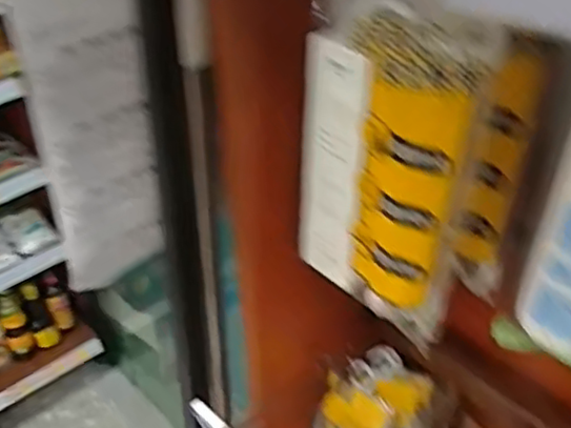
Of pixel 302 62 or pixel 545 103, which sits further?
pixel 302 62

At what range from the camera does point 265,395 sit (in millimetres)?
698

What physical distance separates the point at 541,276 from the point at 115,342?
1.851 meters

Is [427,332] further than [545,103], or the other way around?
[427,332]

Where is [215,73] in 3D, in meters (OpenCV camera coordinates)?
(-0.049, -0.096, 0.478)

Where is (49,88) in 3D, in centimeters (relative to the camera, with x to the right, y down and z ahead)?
(-15.2, -8.1, 44.5)

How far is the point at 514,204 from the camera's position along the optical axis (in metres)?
0.473

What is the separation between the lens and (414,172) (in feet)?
1.402

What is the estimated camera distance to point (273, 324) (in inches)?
26.02

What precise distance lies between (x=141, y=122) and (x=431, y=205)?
205 mm

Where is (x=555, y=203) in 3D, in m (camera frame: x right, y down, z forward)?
(0.163, -0.006, 0.444)

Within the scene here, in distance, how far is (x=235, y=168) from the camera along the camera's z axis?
545mm

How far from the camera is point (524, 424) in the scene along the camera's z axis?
673mm

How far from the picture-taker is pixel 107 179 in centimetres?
50.3

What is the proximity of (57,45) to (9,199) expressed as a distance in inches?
53.22

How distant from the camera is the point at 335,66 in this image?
0.456m

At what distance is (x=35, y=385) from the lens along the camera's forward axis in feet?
6.380

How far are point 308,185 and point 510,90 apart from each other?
0.494ft

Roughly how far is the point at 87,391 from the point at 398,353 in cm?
162.0

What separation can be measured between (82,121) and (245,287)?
0.231 m
